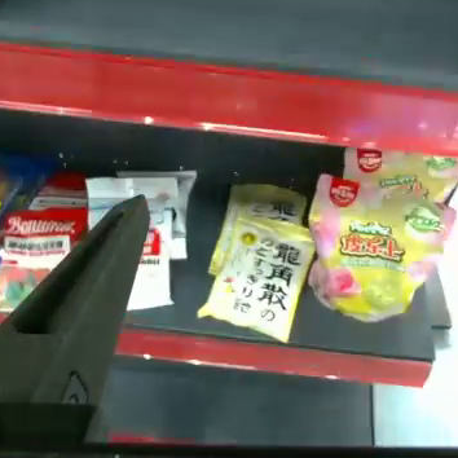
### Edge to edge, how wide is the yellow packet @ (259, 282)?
4.6 inches

